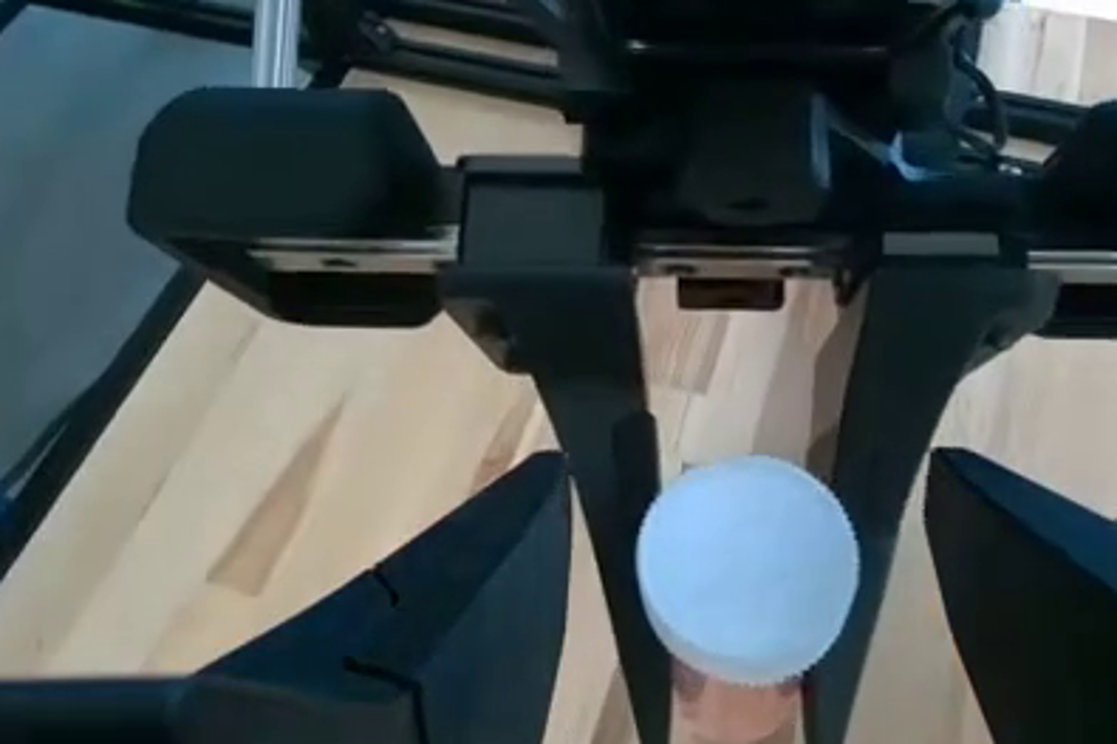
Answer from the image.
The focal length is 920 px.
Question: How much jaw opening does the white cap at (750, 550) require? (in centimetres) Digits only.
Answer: 2.6

